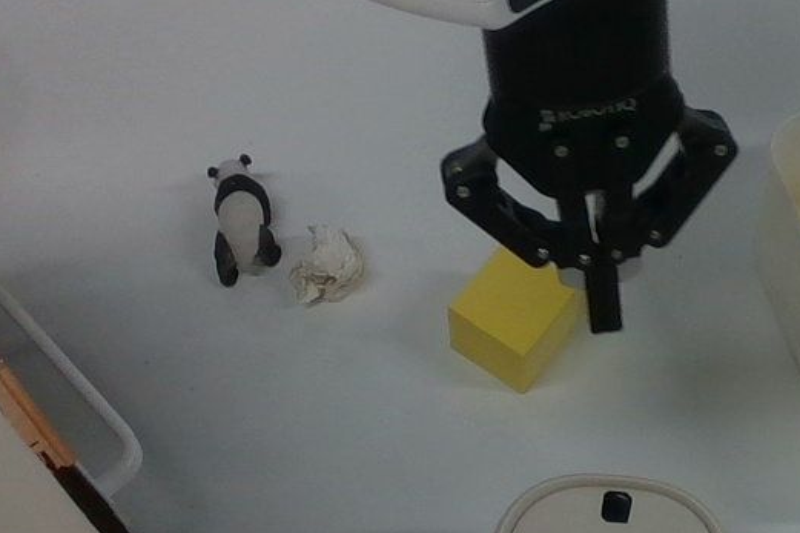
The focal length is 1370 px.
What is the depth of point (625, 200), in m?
0.576
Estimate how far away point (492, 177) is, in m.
0.576
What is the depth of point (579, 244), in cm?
59.2
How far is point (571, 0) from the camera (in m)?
0.502
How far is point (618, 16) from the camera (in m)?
0.506
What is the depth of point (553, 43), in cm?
50.9
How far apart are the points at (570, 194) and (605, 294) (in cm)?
5.9
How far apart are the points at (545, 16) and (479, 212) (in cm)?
10.1
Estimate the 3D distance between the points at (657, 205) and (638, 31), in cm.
10.9
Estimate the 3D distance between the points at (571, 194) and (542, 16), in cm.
8.9
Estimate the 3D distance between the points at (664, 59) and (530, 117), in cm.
5.9
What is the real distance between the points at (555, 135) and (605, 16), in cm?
6.7
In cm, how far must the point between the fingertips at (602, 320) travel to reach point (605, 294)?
2.5
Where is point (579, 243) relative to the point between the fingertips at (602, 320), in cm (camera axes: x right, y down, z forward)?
-1.2, -3.2, -4.2
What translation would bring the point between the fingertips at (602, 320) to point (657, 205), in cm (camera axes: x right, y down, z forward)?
2.4, -5.0, -2.6
